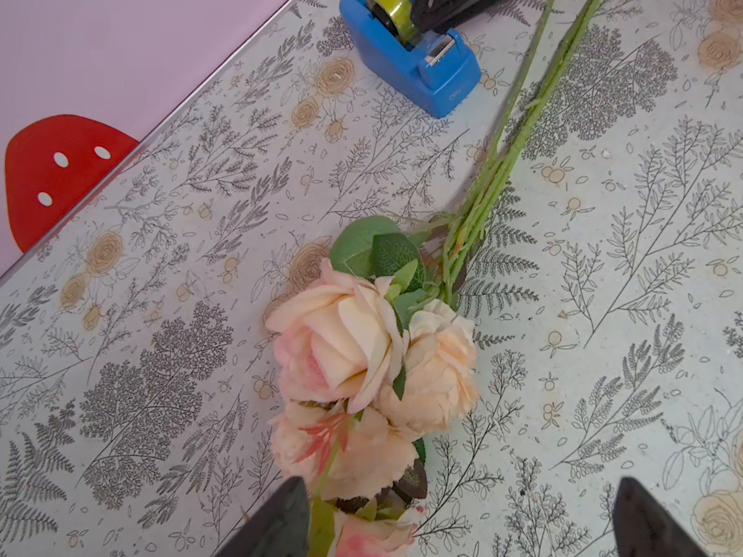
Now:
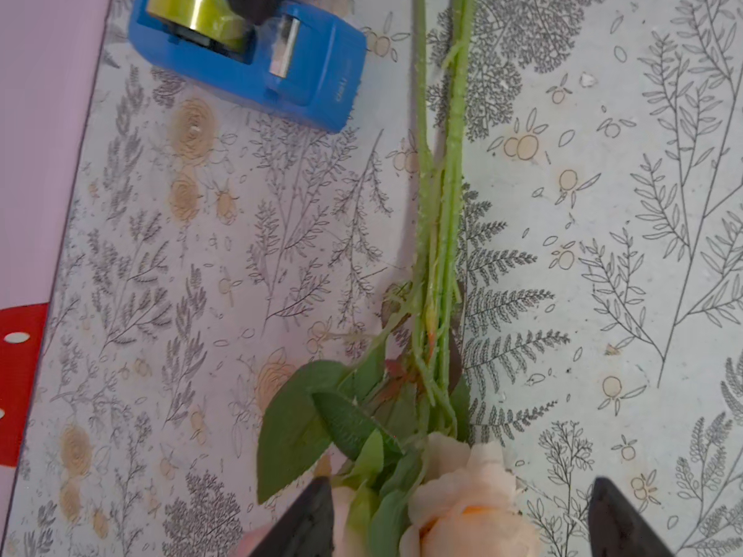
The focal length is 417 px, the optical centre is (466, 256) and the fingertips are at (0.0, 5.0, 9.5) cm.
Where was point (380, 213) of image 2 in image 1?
[444, 177]
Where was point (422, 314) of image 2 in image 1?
[456, 232]
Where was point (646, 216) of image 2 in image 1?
[613, 242]
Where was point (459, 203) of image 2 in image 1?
[502, 188]
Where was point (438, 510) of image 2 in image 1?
[429, 329]
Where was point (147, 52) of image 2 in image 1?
[346, 15]
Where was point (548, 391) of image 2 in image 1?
[511, 328]
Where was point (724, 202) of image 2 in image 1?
[660, 251]
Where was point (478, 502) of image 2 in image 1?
[452, 342]
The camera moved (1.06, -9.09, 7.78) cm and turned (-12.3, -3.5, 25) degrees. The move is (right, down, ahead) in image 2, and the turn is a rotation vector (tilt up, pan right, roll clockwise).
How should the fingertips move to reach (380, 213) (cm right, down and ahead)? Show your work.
Match in image 1: (444, 177)
Lens distortion: small
With the camera's turn undone = (444, 177) rotated by (12.3, 3.5, -25) degrees = (415, 95)
Shift in y = 95 - 213 = -118 px
Pixels from centre = 95 - 256 = -161 px
Depth = (focal length * move down - pixels from centre * move ahead) / shift = (417 * (-9.09) - (-161) * 7.78) / (-118) = (-3790.53 - (-1252.58)) / (-118) = -2537.95 / (-118) = 21.5 cm
Right of the camera: about -4.5 cm
Down from the camera: about -2.0 cm
Offset = (right, down, depth) - fingertips = (-4.5, -2.0, 21.5) - (0.0, 5.0, 9.5) = (-4.5, -7.0, 12.0) cm
Would the fingertips close on that exact spot? no
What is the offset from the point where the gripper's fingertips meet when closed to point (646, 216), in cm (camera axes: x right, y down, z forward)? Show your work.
Match in image 1: (613, 242)
Lens distortion: small
With the camera's turn undone = (613, 242) rotated by (12.3, 3.5, -25) degrees = (608, 80)
Shift in y = 80 - 216 = -136 px
Pixels from centre = 80 - 256 = -176 px
Depth = (focal length * move down - pixels from centre * move ahead) / shift = (417 * (-9.09) - (-176) * 7.78) / (-136) = (-3790.53 - (-1369.28)) / (-136) = -2421.25 / (-136) = 17.8 cm
Right of the camera = (x - centre x) * depth / focal length = (646 - 466) * 17.8 / 417 = 7.7 cm
Down from the camera = (y - centre y) * depth / focal length = (216 - 256) * 17.8 / 417 = -1.7 cm
Offset = (right, down, depth) - fingertips = (7.7, -1.7, 17.8) - (0.0, 5.0, 9.5) = (7.7, -6.7, 8.3) cm
Would the fingertips close on that exact spot? no
